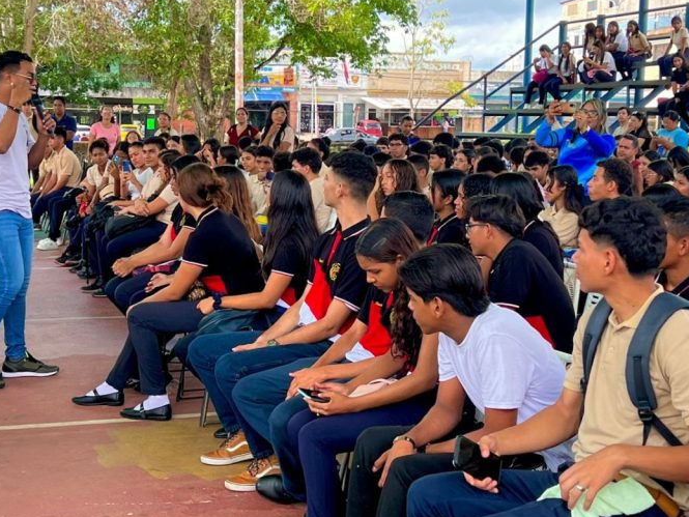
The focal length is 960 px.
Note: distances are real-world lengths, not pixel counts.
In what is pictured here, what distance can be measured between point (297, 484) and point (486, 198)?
1.53 meters

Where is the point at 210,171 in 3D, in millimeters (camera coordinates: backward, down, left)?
(-5850, -534, 820)

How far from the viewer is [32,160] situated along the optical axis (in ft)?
21.2

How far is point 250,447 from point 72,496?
34.4 inches

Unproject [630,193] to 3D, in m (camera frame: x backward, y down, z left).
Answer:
(-6.59, -0.45, -1.96)

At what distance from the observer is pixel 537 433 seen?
3088 millimetres

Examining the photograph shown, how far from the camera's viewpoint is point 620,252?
111 inches

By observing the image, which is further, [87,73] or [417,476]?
[87,73]

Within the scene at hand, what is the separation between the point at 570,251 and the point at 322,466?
3929 millimetres

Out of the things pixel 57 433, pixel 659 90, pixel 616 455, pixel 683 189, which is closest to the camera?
pixel 616 455

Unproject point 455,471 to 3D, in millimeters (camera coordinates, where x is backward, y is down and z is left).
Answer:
(-3145, 700, -363)

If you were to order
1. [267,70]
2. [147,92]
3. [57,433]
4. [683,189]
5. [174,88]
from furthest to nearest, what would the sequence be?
[267,70]
[147,92]
[174,88]
[683,189]
[57,433]

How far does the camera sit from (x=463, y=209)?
200 inches

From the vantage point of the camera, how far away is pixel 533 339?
3.30m

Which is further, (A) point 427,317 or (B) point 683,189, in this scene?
(B) point 683,189

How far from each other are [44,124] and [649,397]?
4.97 metres

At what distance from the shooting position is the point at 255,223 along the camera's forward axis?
6628 millimetres

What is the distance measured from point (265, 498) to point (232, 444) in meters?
0.54

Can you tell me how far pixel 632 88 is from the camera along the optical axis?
61.3 feet

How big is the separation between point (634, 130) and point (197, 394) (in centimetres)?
870

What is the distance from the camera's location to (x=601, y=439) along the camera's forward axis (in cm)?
282

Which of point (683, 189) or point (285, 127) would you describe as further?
point (285, 127)

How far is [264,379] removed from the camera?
14.6 ft
